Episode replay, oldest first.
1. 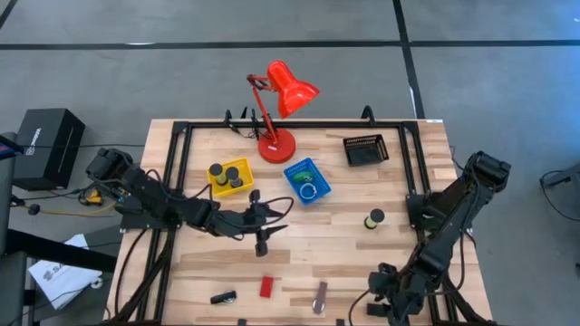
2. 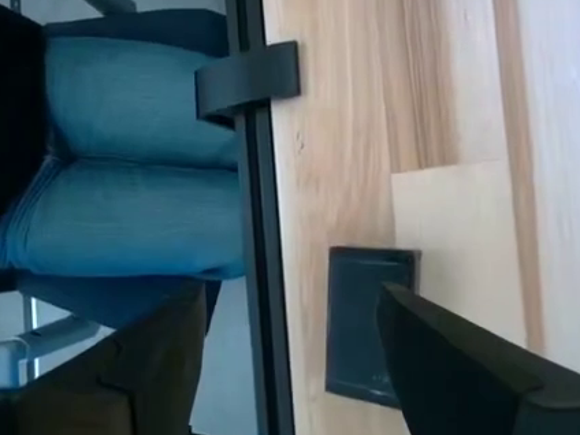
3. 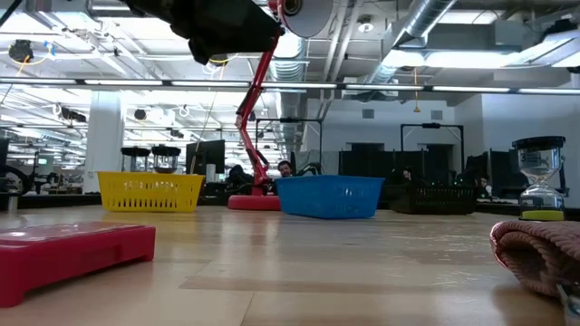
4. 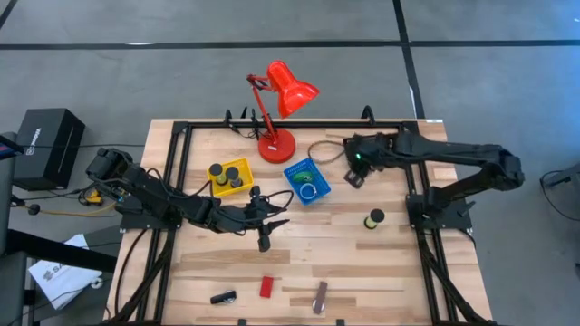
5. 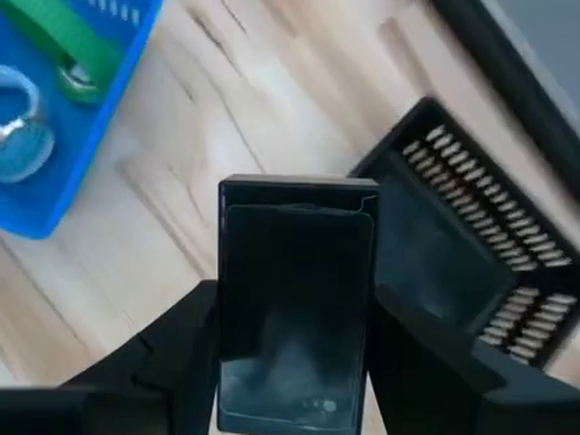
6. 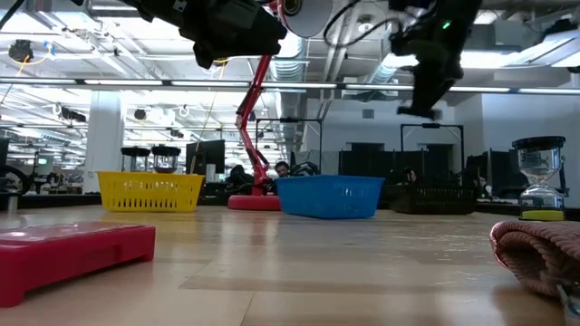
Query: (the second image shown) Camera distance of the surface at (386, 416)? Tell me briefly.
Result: Its depth is about 190 millimetres.
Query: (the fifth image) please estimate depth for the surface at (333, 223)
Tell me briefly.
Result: The camera is 92 millimetres from the surface at (333, 223).
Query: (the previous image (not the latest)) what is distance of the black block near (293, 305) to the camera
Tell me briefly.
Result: 95 millimetres, roughly.
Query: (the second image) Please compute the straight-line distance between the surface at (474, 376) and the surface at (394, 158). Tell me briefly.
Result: About 131 millimetres, straight-line.
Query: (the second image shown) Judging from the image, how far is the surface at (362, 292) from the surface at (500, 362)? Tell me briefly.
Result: I get 111 millimetres.
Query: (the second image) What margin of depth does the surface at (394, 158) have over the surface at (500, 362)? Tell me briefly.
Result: Depth difference is 121 millimetres.
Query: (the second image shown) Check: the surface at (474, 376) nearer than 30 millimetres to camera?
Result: No
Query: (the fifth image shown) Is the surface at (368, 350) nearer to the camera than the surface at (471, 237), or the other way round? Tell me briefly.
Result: The surface at (368, 350) is closest.
